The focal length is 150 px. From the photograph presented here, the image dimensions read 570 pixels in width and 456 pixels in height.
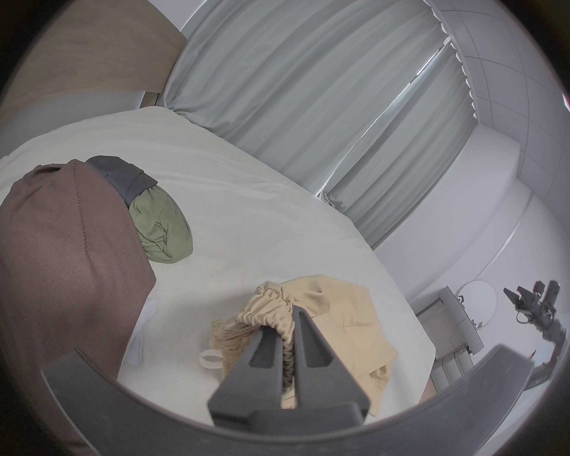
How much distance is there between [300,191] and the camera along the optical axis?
112.1cm

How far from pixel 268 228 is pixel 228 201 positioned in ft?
0.442

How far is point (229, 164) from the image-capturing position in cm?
62.4

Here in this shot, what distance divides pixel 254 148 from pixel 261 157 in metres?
0.086

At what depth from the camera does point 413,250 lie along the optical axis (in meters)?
1.632

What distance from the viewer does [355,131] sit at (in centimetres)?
104.0

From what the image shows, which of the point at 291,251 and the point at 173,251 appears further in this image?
the point at 291,251

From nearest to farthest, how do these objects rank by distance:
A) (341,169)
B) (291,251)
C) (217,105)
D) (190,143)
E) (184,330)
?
(184,330) → (291,251) → (190,143) → (217,105) → (341,169)

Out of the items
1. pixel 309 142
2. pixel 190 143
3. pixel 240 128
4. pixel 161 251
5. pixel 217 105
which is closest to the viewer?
pixel 161 251

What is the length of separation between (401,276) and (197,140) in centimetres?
245.5

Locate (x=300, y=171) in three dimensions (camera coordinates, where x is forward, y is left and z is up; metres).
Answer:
(1.222, -0.127, 0.467)

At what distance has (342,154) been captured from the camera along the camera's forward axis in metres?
1.164

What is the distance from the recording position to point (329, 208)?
1325mm

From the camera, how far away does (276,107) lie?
0.870 meters

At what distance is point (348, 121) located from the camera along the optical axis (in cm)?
98.4

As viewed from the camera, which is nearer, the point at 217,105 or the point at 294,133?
the point at 217,105

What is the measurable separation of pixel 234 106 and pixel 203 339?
3.749 feet

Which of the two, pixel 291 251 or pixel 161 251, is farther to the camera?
pixel 291 251

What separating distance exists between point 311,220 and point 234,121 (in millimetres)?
825

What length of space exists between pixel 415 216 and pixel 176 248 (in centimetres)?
242.0

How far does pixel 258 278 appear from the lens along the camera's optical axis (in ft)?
0.942

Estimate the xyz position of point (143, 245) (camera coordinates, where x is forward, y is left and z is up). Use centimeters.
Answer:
(17.0, 19.9, -2.5)

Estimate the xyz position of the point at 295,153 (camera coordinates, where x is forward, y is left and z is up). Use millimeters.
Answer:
(1116, -80, 574)
